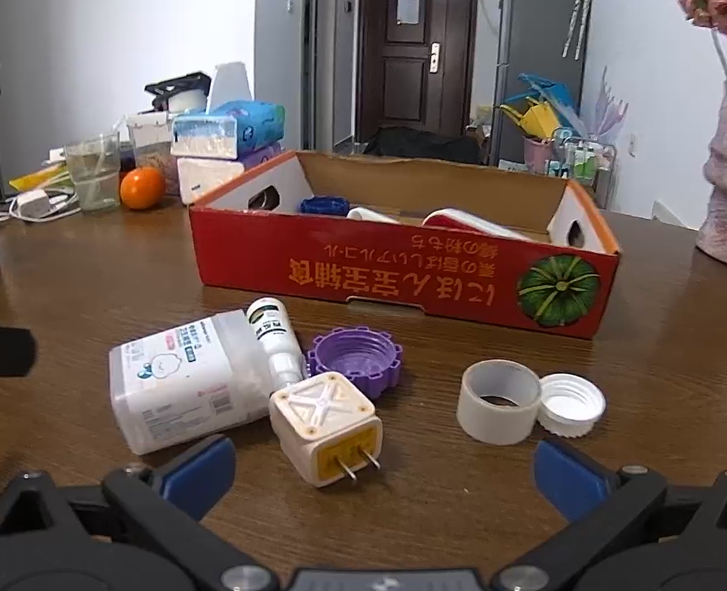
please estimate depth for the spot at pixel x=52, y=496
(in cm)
About 7 centimeters
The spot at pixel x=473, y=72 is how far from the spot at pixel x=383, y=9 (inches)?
About 44 inches
